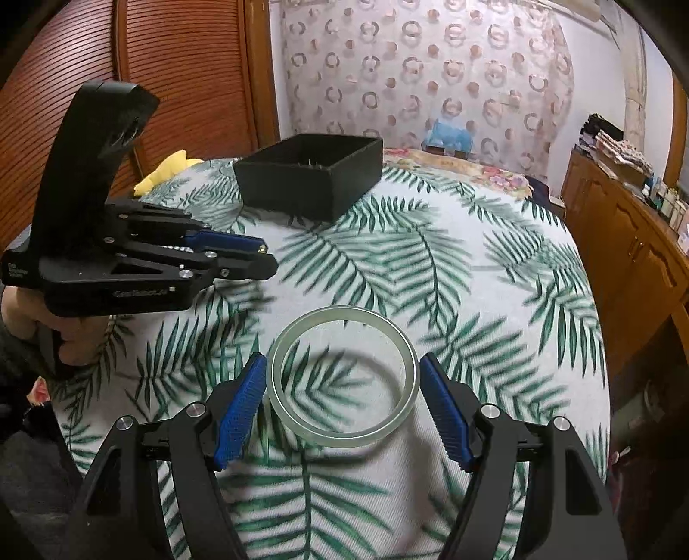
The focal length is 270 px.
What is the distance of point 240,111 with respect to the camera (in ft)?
3.561

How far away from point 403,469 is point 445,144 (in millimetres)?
2041

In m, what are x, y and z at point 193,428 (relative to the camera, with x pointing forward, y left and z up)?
(0.063, 0.045, -0.041)

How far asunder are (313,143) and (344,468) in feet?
1.174

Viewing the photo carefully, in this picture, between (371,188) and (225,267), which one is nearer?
(225,267)

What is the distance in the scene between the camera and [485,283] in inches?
7.23

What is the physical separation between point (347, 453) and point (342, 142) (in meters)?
0.329

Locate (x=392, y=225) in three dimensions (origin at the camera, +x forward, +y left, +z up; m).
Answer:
(0.241, -0.047, 0.061)

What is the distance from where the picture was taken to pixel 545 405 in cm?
11.2

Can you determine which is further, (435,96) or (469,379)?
(435,96)

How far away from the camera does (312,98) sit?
181.8cm

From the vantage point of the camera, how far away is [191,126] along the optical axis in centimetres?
86.5

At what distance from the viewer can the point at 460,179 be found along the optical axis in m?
1.035

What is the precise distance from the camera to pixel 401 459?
0.107 m

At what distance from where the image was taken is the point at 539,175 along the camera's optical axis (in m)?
1.458

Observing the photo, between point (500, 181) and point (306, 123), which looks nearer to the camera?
point (500, 181)

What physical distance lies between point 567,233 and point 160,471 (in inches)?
17.13

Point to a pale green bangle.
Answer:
(342,375)
